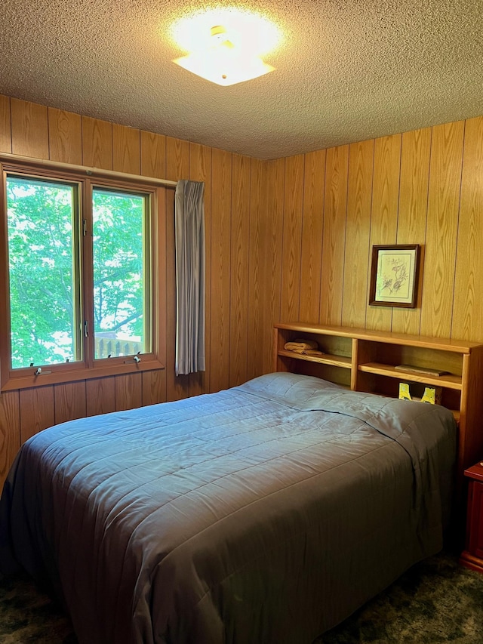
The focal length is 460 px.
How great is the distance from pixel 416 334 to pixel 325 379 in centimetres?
84

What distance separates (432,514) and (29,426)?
2.31 meters

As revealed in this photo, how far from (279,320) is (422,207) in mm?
1460

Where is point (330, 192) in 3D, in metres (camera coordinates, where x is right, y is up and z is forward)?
(0.67, 0.98, 3.47)

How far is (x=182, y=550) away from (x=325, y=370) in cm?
235

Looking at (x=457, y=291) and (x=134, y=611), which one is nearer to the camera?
(x=134, y=611)

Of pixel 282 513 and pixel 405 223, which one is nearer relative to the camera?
pixel 282 513

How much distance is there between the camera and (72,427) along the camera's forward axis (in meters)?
2.30

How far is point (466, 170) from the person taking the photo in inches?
108

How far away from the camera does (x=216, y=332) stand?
3.68m

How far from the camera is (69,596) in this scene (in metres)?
1.75

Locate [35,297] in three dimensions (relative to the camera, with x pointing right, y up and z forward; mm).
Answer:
(-1251, 146, 2781)

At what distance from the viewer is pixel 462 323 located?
9.19ft

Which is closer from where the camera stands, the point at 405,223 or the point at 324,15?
the point at 324,15

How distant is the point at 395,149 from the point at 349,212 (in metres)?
0.51

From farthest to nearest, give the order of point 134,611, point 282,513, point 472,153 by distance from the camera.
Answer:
point 472,153 → point 282,513 → point 134,611

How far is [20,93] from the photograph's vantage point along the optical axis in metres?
2.48

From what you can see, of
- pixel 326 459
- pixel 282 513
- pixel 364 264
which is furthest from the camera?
pixel 364 264

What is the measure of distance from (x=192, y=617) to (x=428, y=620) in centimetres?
120

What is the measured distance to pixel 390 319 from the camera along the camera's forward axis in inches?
125

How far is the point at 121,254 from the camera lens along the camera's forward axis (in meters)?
3.14

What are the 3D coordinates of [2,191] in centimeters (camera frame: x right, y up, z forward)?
(-133, 73, 256)

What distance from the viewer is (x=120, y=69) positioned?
2148mm
